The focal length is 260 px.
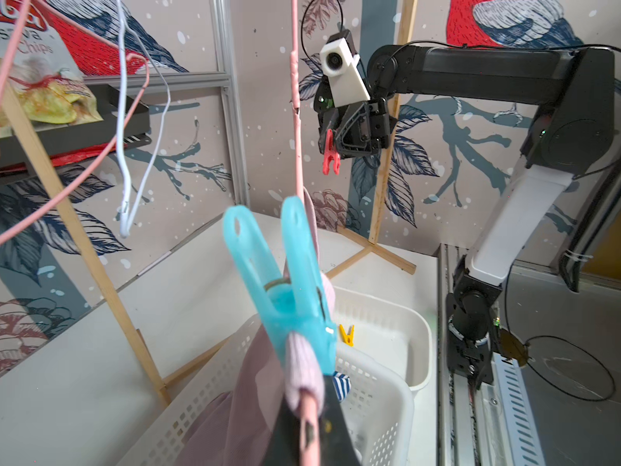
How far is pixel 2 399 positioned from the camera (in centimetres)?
41.9

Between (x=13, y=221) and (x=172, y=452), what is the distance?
497mm

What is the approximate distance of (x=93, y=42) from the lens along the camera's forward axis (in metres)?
0.511

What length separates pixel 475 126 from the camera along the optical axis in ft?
2.148

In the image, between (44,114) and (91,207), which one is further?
(91,207)

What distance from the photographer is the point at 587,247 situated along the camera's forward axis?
64.9 centimetres

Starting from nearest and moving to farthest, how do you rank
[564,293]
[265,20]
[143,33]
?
[143,33] → [564,293] → [265,20]

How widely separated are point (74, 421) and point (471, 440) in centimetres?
60.4

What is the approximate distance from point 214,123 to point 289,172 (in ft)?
0.959

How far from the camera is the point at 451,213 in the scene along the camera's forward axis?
0.771 meters

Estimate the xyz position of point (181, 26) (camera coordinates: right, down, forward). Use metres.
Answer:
(-0.340, -0.508, 0.668)

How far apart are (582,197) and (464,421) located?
0.581 m

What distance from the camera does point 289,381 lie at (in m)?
0.072

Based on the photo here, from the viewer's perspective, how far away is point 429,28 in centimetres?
59.8

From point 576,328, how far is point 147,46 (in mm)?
1125

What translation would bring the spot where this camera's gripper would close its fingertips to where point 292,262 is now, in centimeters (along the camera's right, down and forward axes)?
(-0.3, -4.0, -1.2)

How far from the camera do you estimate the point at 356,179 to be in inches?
32.83

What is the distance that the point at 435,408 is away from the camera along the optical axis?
43.8 cm

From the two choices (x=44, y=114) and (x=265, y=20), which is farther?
(x=265, y=20)

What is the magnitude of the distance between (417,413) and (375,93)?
47.5 centimetres

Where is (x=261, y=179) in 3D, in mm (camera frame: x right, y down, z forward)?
(-186, -187, 975)

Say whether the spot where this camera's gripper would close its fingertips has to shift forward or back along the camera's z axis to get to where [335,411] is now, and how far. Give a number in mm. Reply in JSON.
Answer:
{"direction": "back", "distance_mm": 25}

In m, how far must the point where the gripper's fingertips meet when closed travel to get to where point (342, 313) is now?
0.506

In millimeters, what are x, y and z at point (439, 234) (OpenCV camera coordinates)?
(392, 3, 814)

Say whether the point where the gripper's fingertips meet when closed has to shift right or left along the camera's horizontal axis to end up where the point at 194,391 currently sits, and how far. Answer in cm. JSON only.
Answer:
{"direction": "left", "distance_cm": 14.9}

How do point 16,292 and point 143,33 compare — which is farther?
point 143,33

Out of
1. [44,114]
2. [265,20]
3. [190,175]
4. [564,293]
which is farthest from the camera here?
[190,175]
